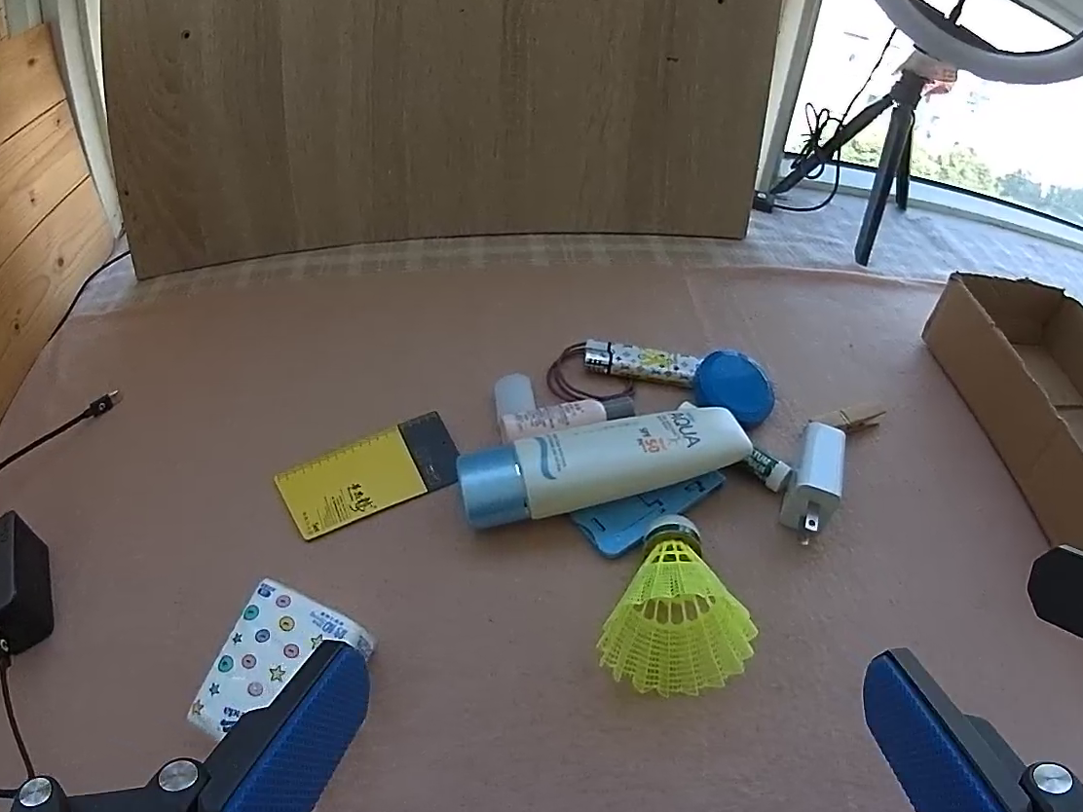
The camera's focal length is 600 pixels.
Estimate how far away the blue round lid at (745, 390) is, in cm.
35.4
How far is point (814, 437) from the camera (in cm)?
29.8
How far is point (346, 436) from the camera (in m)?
0.308
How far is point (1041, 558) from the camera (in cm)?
12.0
